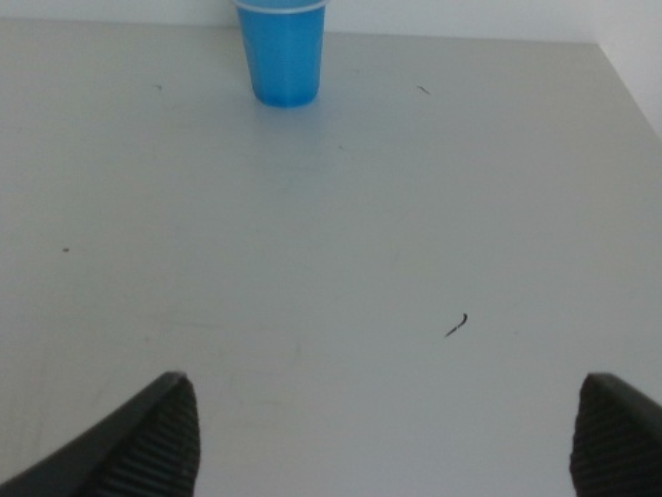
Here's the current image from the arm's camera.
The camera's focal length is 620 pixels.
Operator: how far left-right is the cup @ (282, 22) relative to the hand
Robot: left 58 millimeters
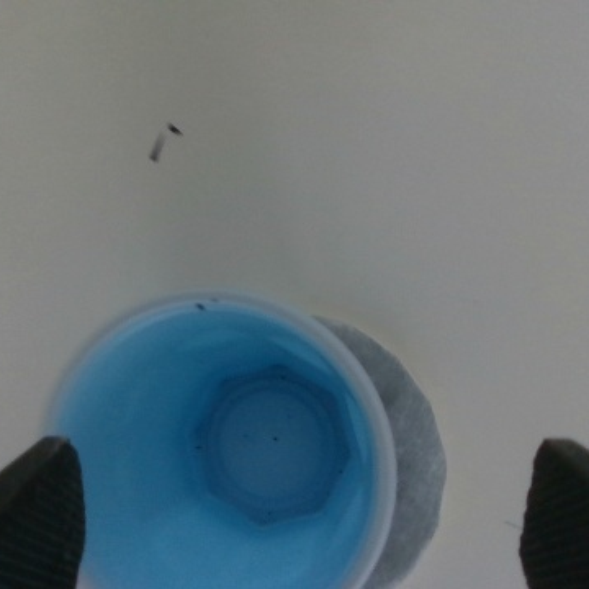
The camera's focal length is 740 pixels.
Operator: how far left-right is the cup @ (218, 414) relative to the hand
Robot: left 19 millimeters
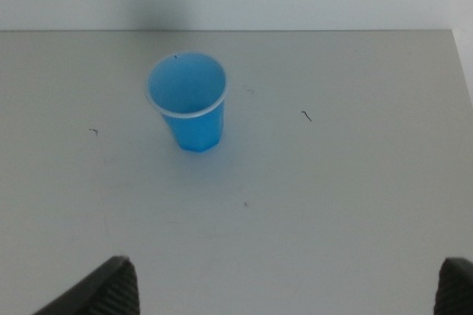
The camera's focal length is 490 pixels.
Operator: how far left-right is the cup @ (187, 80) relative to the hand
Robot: left 77 millimeters
